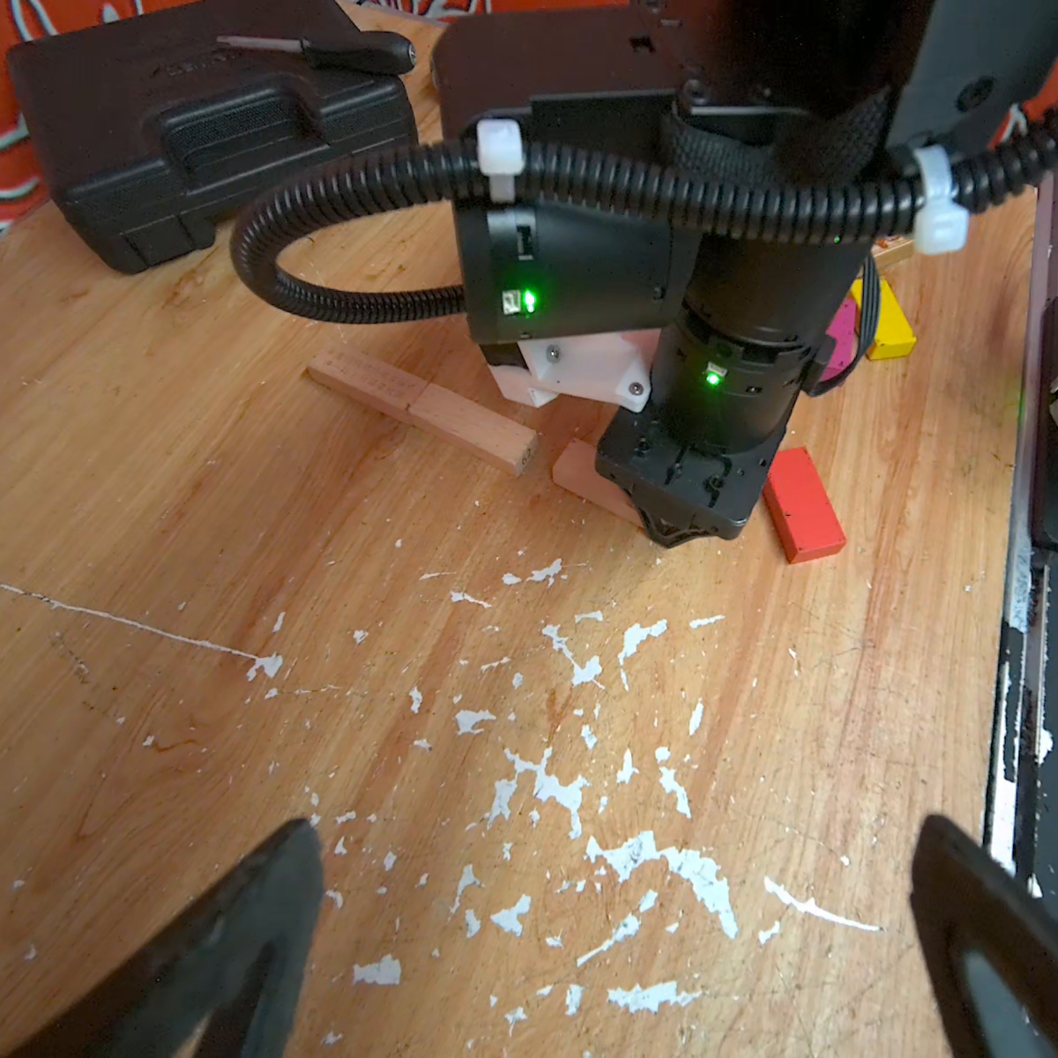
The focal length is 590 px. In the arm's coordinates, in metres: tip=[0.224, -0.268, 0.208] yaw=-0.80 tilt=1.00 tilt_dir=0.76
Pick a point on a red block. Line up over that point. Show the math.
Red block: at (804, 505)
Going straight down, the gripper lands at: (611, 871)
Offset right in the picture ≈ 0.109 m
Offset up in the picture ≈ 0.168 m
Picture right, in the arm's axes = (cos(yaw), sin(yaw)) = (cos(-0.80), sin(-0.80)) = (0.697, -0.717)
Picture up, in the arm's axes = (-sin(yaw), cos(yaw)) = (0.717, 0.697)
Move = offset right × picture right + offset up × picture up = 0.109 × (0.697, -0.717) + 0.168 × (0.717, 0.697) = (0.196, 0.039) m
Goal = tip + move = (0.224, -0.268) + (0.196, 0.039) = (0.420, -0.229) m
Length of the move = √(0.196² + 0.039²) = 0.200 m
Lined up before the move (within 0.02 m)? 0.200 ≥ 0.02, so no
